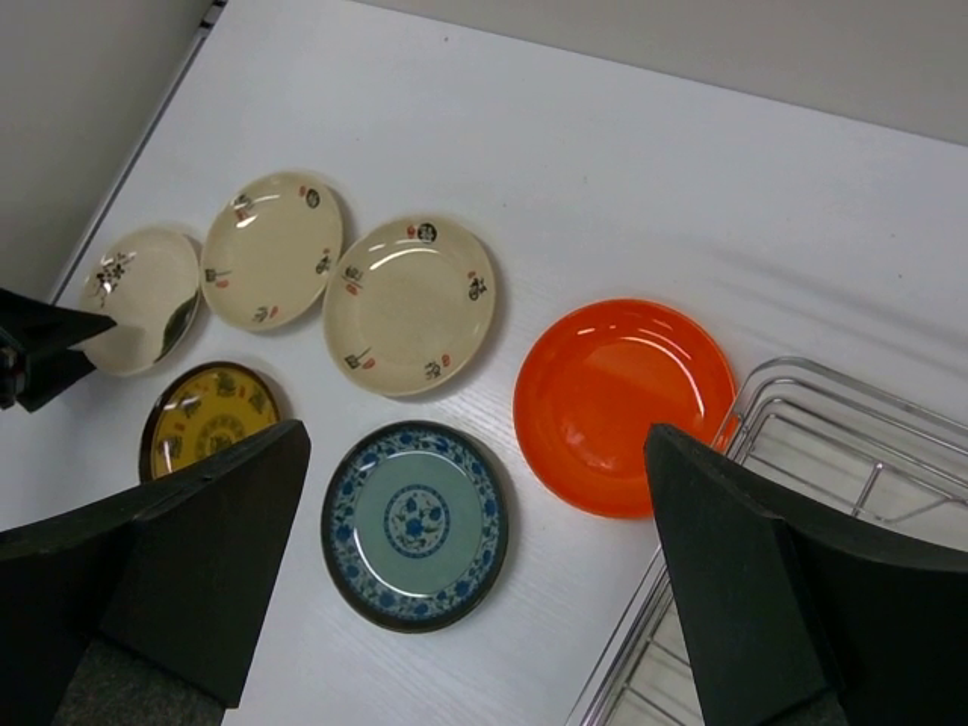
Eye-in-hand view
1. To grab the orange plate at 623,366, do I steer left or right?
right
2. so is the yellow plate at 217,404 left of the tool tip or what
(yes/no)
yes
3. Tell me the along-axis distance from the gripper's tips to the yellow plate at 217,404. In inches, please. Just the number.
8.8
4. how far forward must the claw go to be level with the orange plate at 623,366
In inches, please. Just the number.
7.4
